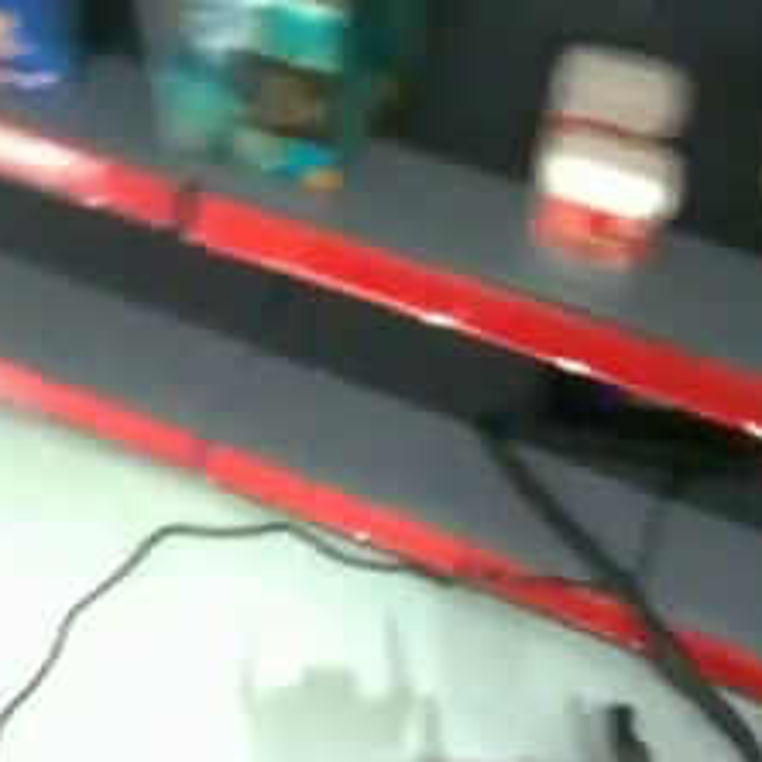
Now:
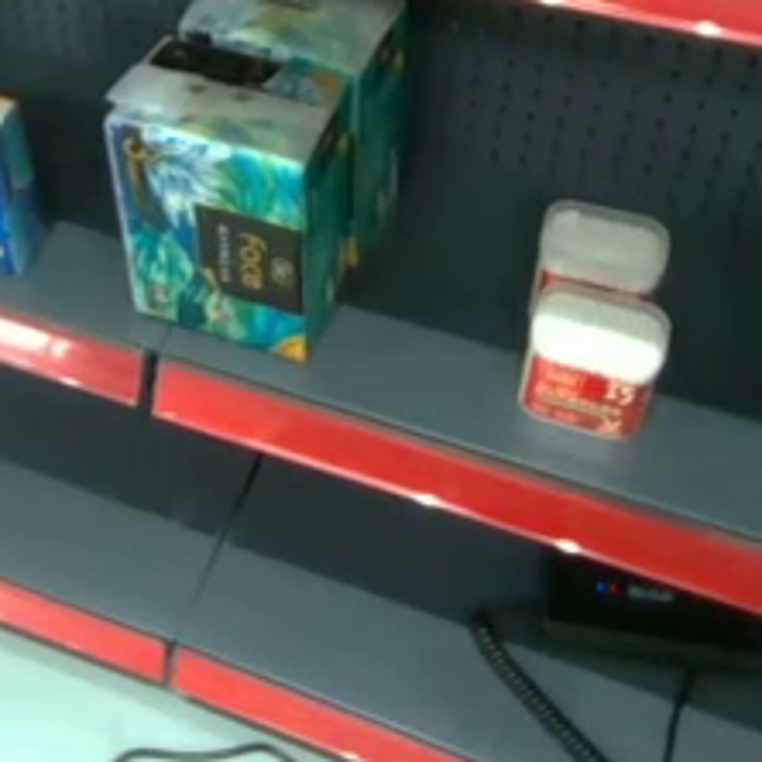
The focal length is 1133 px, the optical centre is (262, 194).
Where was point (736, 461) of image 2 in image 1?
[733, 292]
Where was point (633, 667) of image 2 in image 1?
[626, 467]
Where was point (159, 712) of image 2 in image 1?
[193, 493]
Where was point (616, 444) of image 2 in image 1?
[622, 274]
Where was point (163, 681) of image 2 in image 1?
[196, 469]
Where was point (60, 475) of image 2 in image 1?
[101, 284]
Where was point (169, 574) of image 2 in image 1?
[203, 376]
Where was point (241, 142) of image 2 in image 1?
out of view
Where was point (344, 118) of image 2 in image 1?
out of view
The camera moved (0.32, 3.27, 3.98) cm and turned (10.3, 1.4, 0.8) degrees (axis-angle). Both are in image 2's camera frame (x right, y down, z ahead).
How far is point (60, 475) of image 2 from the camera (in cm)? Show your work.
Same point in image 1: (101, 284)
Lens distortion: small
Without the rotation = (101, 284) rotated by (-10.3, -1.4, -0.8) degrees = (70, 498)
Parallax in y = 498 − 475 = 23 px
Pixels from centre = 498 − 194 = 304 px
Depth = (focal length × move down − pixels from centre × move ahead) ÷ parallax = (1133 × 3.27 − 304 × 3.98) ÷ 23 = (3704.91 − 1209.92) ÷ 23 = 2494.99 ÷ 23 = 108.5 cm
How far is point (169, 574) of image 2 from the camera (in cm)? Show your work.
Same point in image 1: (203, 376)
Lens distortion: small
Without the rotation = (203, 376) rotated by (-10.3, -1.4, -0.8) degrees = (176, 595)
Parallax in y = 595 − 574 = 21 px
Pixels from centre = 595 − 194 = 401 px
Depth = (focal length × move down − pixels from centre × move ahead) ÷ parallax = (1133 × 3.27 − 401 × 3.98) ÷ 21 = (3704.91 − 1595.98) ÷ 21 = 2108.93 ÷ 21 = 100.4 cm
